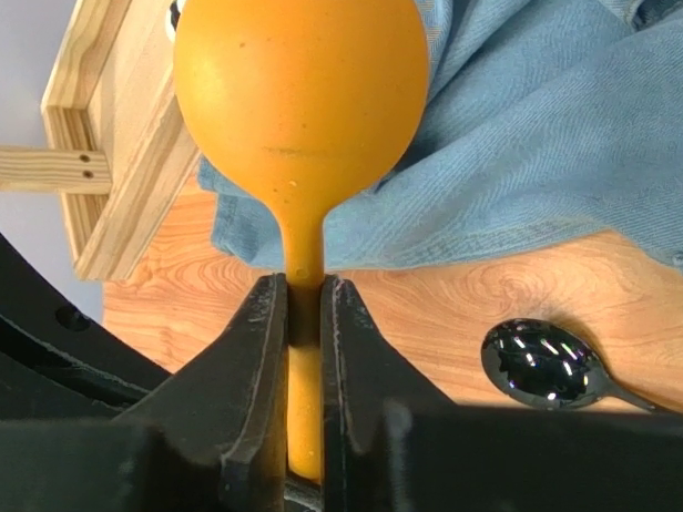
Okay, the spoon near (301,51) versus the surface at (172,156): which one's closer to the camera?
The spoon near (301,51)

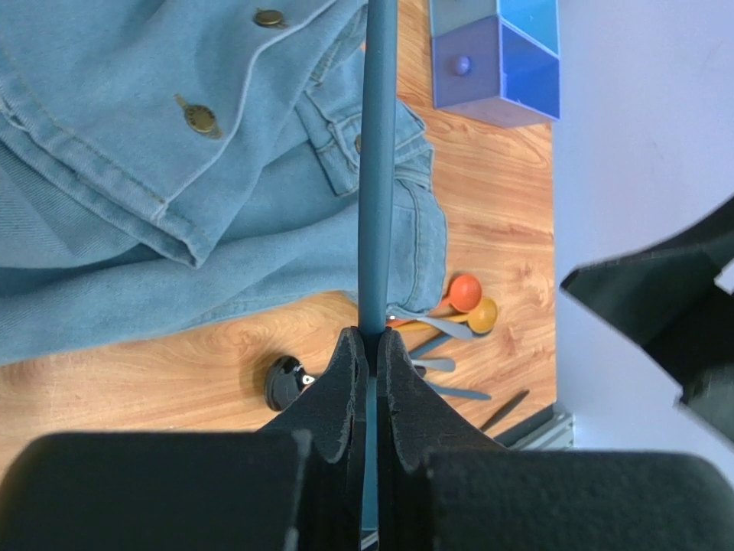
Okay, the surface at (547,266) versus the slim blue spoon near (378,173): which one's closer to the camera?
The slim blue spoon near (378,173)

